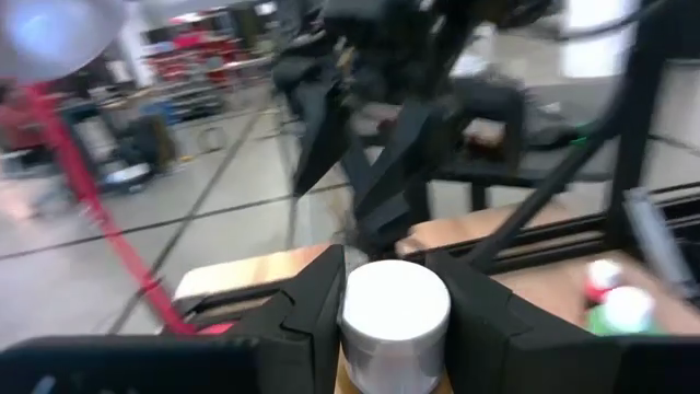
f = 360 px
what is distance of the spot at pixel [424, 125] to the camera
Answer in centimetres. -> ~21.0 centimetres.
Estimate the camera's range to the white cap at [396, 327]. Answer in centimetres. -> ~7.7 centimetres.
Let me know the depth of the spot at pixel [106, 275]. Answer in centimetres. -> ~236.8 centimetres.
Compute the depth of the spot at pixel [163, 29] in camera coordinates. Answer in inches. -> ~192.7 inches.
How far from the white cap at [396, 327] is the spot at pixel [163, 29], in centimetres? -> ~600.9 centimetres.
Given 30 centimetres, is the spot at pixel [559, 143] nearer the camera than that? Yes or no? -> No.
